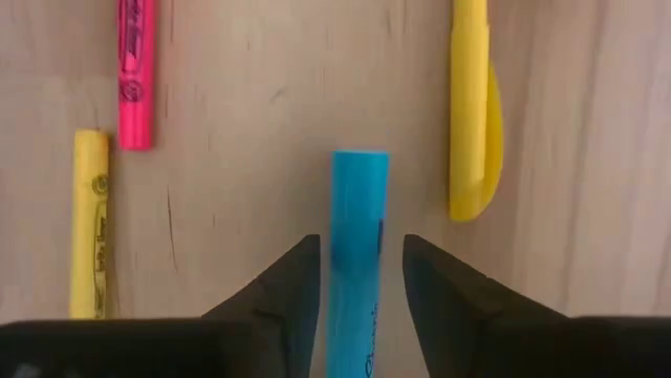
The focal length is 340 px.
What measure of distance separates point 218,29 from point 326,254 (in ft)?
0.272

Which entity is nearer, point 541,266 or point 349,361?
point 349,361

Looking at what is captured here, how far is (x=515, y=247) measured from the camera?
126 millimetres

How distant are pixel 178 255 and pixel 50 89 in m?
0.067

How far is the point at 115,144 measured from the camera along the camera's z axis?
11.2 centimetres

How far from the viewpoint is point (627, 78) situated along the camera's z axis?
0.394ft

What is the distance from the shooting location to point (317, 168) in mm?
117

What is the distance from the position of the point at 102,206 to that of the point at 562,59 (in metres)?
0.164

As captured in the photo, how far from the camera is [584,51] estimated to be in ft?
0.387

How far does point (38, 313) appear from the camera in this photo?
11.8 centimetres

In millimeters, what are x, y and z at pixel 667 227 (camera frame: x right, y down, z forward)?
(128, 14, 129)

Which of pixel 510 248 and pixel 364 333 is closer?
pixel 364 333

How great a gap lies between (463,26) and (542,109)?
4.2 centimetres

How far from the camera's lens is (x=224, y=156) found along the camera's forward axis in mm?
115

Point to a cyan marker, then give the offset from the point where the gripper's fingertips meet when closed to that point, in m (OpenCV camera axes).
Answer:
(360,200), offset (-0.003, -0.016, -0.012)

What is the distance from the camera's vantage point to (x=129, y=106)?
0.340ft

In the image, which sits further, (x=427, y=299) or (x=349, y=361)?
(x=349, y=361)

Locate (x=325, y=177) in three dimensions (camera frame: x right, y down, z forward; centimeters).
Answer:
(-0.2, -0.5, 11.8)
